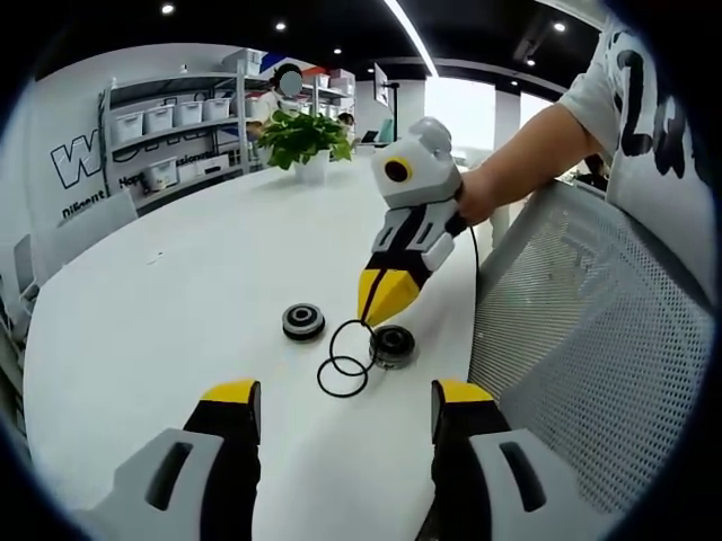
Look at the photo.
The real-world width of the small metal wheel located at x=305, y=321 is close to 1.7in.
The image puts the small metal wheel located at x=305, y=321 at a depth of 8.9in.
